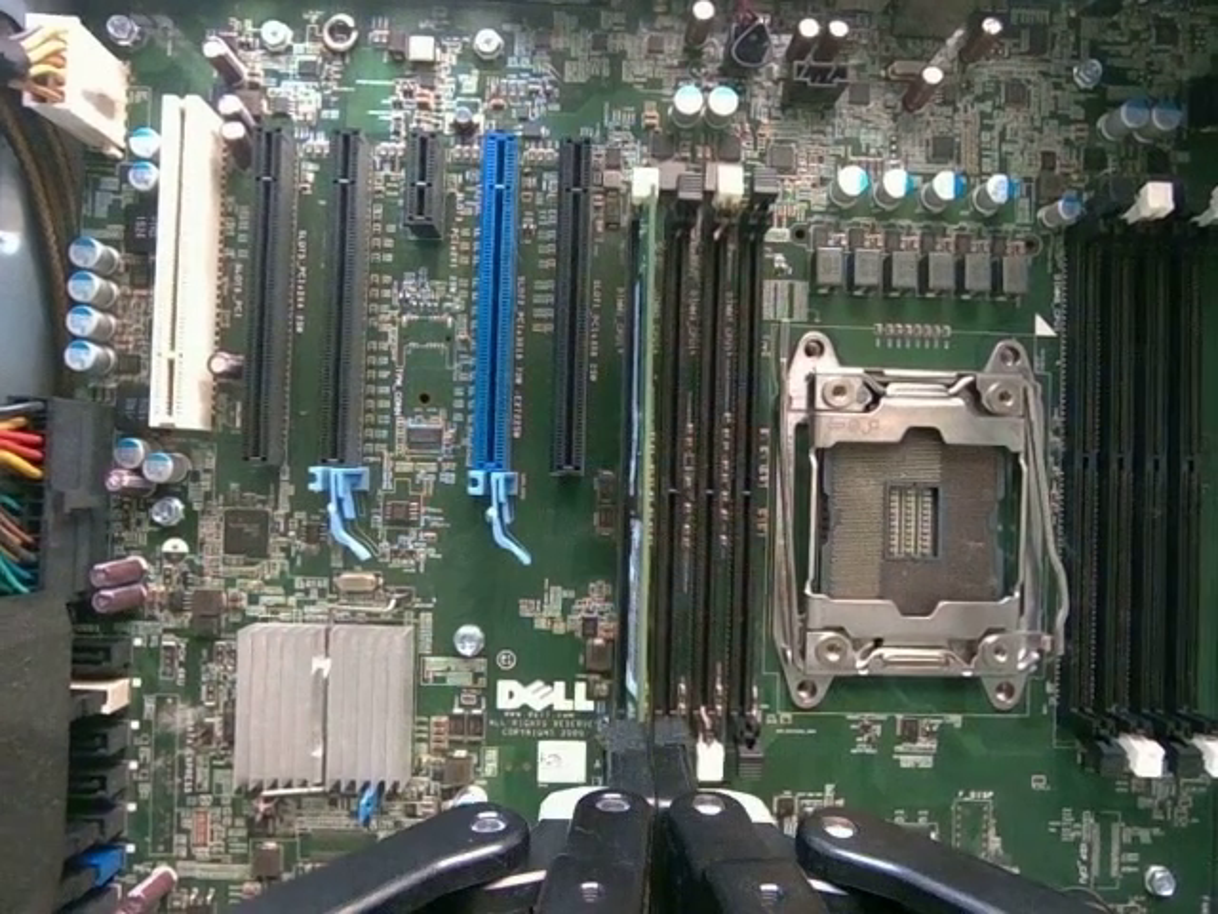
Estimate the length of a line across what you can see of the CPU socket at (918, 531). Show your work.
Actual span ≈ 8.4 cm
Endpoints: (917, 674), (920, 371)
Apparent span = √((920 − 917)² + (674 − 371)²) = 303 px
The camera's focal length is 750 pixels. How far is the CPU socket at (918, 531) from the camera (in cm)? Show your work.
Depth = focal length × actual span ÷ apparent span = 750 × 8.4 ÷ 303 = 20.8 cm
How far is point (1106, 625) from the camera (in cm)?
20.8
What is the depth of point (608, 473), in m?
0.209
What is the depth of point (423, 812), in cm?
20.6
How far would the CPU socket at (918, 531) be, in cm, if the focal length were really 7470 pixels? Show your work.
Depth = focal length × actual span ÷ apparent span = 7470 × 8.4 ÷ 303 = 207.1 cm
